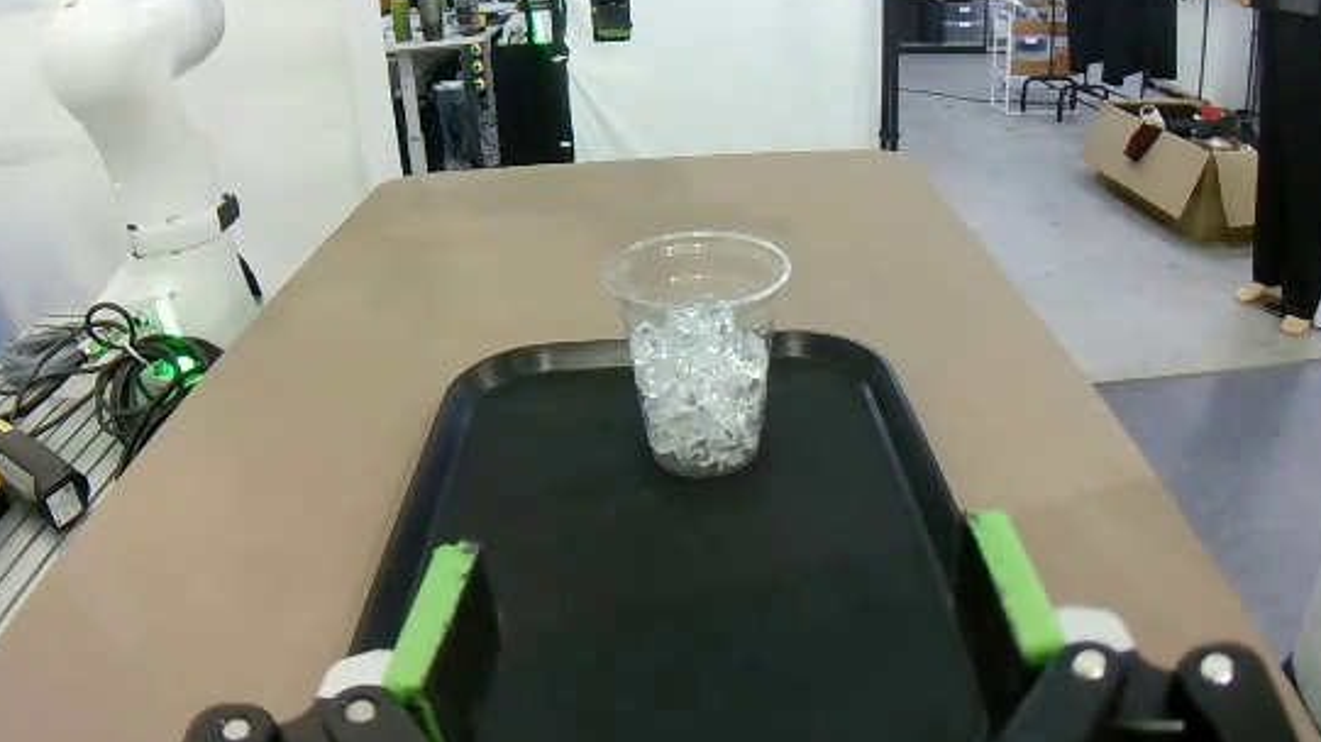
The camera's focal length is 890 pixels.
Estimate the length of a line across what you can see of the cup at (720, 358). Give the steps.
Real span: about 11.7 cm
Endpoints: (686, 233), (748, 461)
Span in the image = sqrt((748 - 686)^2 + (461 - 233)^2) = 236 px
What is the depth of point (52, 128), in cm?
192.9
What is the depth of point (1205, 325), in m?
2.23
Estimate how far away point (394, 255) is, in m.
0.76
